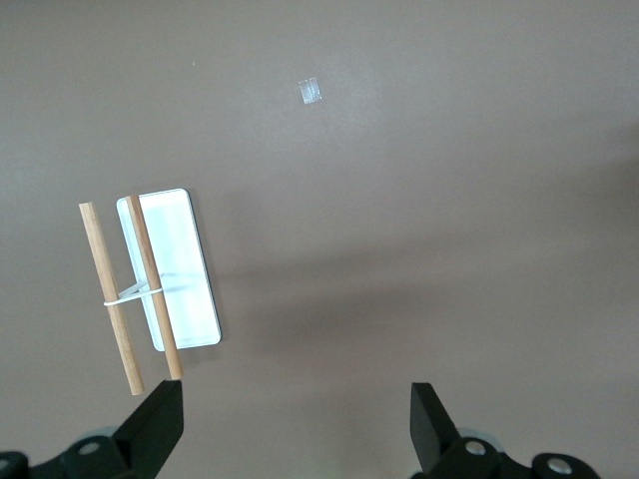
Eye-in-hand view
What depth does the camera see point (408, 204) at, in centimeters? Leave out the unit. 54.6
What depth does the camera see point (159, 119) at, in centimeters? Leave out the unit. 53.8
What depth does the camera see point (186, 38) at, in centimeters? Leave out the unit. 51.7
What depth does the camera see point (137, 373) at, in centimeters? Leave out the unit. 47.0
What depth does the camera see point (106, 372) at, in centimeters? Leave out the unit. 61.7
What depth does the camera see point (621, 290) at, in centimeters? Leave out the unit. 55.5
